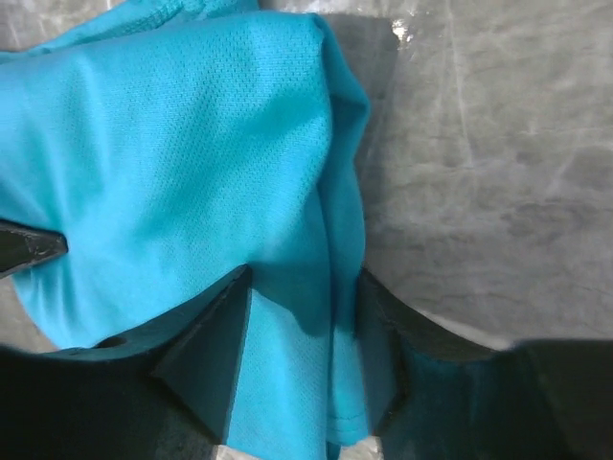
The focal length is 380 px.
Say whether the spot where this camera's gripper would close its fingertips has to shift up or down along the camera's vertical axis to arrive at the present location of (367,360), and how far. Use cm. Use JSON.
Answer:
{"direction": "down", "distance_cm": 2.1}

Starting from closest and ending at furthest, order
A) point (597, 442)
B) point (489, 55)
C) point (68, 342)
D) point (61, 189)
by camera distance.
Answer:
point (597, 442)
point (489, 55)
point (61, 189)
point (68, 342)

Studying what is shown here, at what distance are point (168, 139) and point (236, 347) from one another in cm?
7.6

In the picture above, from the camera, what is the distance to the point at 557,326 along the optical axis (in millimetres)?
122

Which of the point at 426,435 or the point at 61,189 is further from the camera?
the point at 61,189

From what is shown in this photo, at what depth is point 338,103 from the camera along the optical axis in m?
0.115

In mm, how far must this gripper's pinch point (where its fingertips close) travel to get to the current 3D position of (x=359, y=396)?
55

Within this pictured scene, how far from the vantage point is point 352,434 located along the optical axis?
0.513 feet

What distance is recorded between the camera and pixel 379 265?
145 mm

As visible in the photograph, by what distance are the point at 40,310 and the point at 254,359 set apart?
16.6cm

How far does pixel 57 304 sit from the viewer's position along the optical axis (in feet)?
0.732

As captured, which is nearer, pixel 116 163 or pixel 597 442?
pixel 597 442

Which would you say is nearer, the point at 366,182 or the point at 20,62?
the point at 366,182

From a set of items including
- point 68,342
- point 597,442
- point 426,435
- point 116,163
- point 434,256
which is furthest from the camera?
point 68,342

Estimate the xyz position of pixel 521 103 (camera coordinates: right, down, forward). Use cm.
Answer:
(5.6, -3.4, 10.1)

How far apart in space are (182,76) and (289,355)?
10.6 cm

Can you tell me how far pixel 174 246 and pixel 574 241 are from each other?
144 millimetres

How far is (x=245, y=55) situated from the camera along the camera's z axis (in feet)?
0.362

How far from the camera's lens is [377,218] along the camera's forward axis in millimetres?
137

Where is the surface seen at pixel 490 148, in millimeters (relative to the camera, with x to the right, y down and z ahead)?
(52, -23, 110)

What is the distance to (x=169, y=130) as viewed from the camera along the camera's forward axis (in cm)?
13.2

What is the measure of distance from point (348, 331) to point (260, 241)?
47 mm

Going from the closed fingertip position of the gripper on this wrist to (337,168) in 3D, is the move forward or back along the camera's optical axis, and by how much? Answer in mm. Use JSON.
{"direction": "back", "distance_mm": 27}

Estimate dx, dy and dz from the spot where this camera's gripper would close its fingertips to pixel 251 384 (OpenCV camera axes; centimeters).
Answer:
(-2.1, 4.9, 1.2)

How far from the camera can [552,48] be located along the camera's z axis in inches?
3.69

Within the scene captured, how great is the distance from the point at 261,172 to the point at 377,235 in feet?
0.157

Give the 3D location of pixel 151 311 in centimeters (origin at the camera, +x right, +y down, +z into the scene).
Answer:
(-7.8, 4.1, 18.1)
